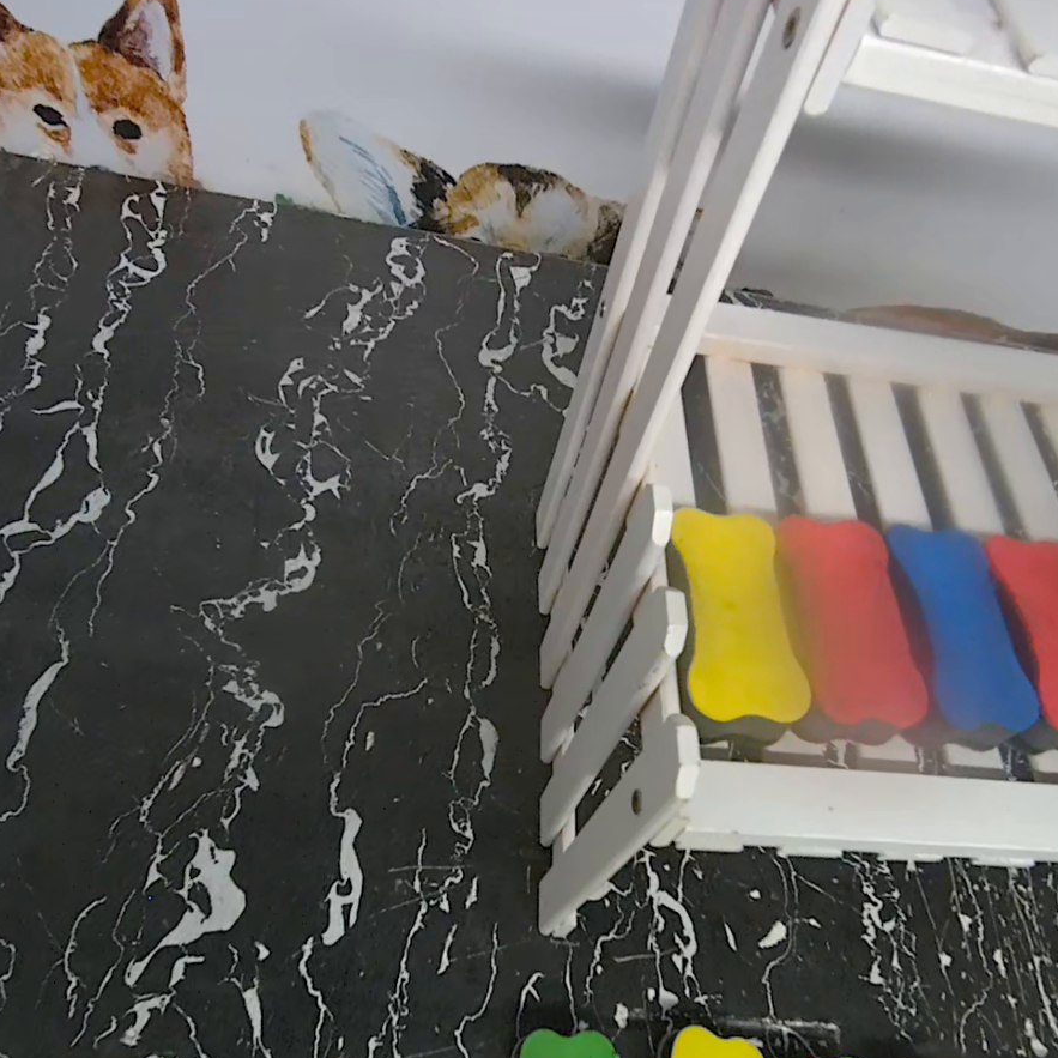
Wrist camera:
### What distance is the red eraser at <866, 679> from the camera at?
~9.5 inches

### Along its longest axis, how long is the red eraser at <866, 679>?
~2.7 inches

